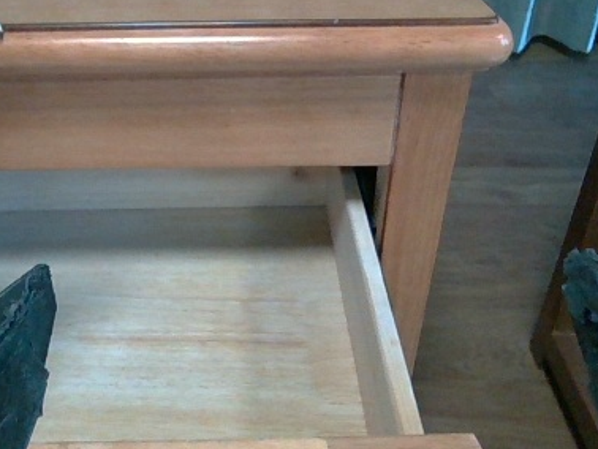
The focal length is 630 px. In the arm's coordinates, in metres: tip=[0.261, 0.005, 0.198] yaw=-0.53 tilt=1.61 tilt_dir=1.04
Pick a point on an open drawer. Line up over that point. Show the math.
Open drawer: pixel (217, 307)
Going straight down, the gripper lands: below the image
Error right in the image ≈ -0.037 m
Error up in the image ≈ 0.236 m
Image right, in the arm's axes = (cos(yaw), sin(yaw)) = (cos(-0.53), sin(-0.53)) = (0.863, -0.506)
Image up, in the arm's axes = (-sin(yaw), cos(yaw)) = (0.506, 0.863)
Move = error right * image right + error up * image up = -0.037 * (0.863, -0.506) + 0.236 * (0.506, 0.863) = (0.087, 0.222) m
New position = tip + move = (0.261, 0.005) + (0.087, 0.222) = (0.348, 0.227) m
Length of the move = sqrt(0.087^2 + 0.222^2) = 0.238 m
Lined up before moving (within 0.02 m)? 0.238 >= 0.02, so no
